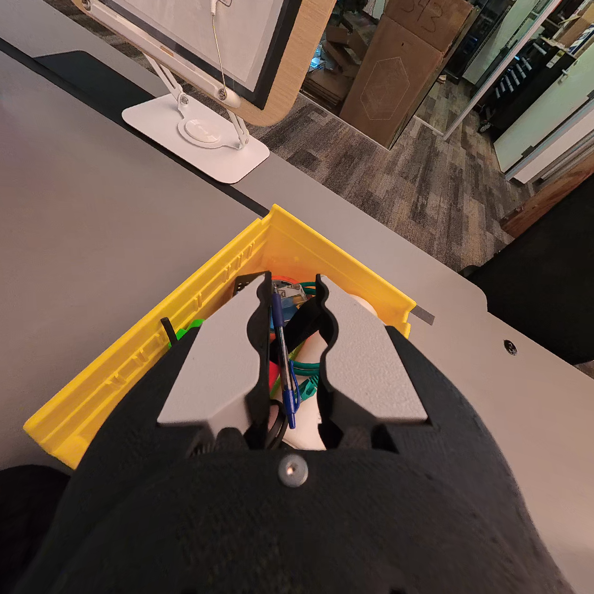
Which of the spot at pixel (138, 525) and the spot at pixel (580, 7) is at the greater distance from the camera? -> The spot at pixel (580, 7)
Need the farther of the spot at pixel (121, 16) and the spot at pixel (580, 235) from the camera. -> The spot at pixel (580, 235)
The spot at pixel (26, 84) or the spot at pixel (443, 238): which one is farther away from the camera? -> The spot at pixel (443, 238)
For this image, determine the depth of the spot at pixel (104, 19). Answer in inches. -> Approx. 11.9 inches
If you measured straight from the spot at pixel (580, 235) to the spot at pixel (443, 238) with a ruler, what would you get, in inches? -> Approx. 61.5 inches
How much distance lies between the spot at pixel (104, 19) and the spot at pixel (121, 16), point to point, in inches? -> Approx. 0.8 inches
